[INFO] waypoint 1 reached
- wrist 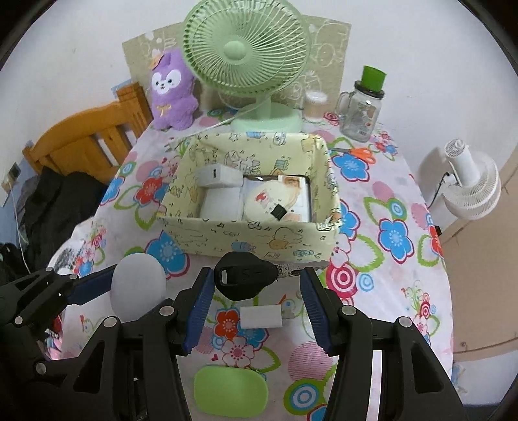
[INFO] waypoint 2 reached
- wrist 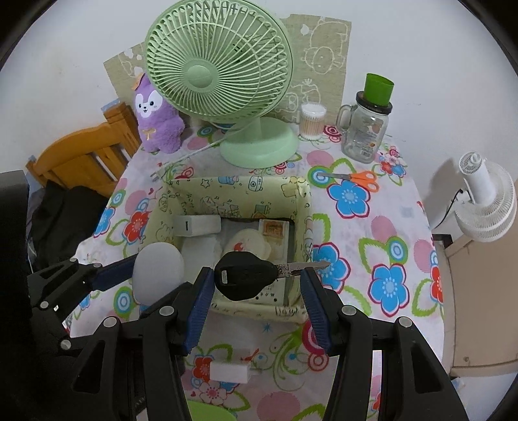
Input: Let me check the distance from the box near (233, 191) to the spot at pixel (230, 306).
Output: 14.6 cm
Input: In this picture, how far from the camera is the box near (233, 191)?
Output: 25.6 cm
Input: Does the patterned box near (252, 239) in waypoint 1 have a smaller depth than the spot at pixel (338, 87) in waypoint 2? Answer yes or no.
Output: yes
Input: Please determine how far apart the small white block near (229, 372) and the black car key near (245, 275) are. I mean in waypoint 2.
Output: 16.0 cm
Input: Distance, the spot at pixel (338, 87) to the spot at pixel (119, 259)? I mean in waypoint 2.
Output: 59.5 cm
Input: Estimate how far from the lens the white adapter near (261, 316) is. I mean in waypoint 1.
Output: 20.0 cm
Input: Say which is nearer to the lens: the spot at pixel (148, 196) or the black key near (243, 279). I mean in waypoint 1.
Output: the black key near (243, 279)
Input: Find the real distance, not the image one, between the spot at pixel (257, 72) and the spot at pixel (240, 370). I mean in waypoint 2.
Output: 34.5 cm
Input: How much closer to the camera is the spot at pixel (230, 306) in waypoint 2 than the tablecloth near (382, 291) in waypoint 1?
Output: 6.9 cm
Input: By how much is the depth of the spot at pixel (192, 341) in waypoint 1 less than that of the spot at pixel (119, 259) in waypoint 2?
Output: 23.9 cm
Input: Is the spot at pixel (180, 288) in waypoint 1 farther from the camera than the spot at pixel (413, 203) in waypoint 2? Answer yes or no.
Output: no
